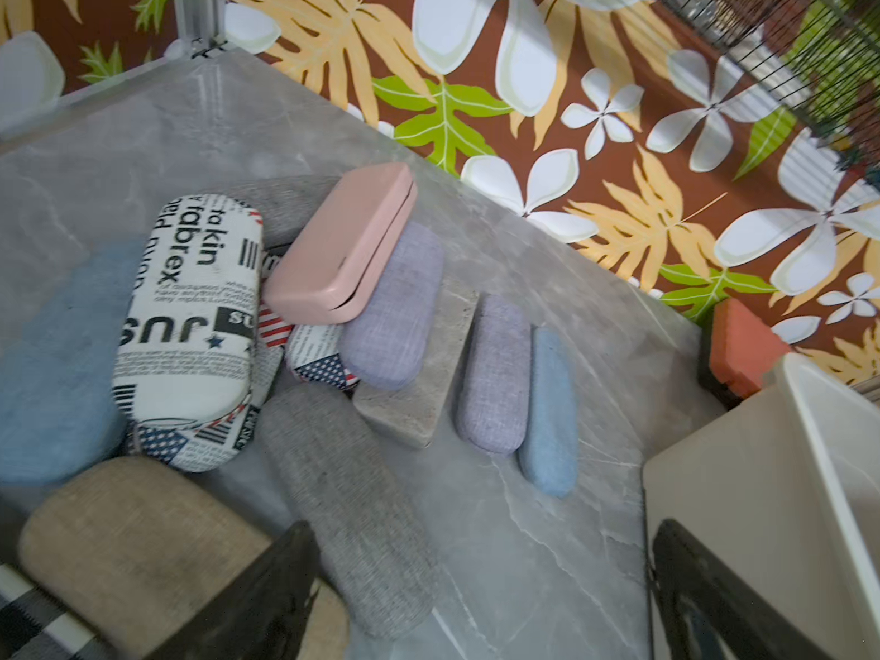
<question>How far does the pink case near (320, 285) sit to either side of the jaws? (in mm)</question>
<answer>108 mm left.</answer>
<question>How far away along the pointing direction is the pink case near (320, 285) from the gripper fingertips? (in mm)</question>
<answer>173 mm.</answer>
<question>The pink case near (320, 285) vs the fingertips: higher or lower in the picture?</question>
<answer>Higher.</answer>
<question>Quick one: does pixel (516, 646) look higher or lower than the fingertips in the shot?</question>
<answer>Lower.</answer>
